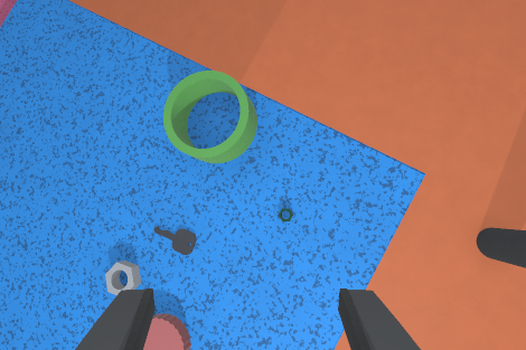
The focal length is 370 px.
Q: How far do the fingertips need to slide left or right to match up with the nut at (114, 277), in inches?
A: left: 5.6 in
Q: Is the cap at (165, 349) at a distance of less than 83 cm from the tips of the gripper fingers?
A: yes
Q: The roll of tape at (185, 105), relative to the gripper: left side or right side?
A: left
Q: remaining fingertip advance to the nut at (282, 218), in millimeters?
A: 262 mm
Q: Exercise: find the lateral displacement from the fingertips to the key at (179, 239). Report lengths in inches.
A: left: 2.7 in
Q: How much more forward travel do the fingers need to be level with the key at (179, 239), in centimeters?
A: 27.6 cm
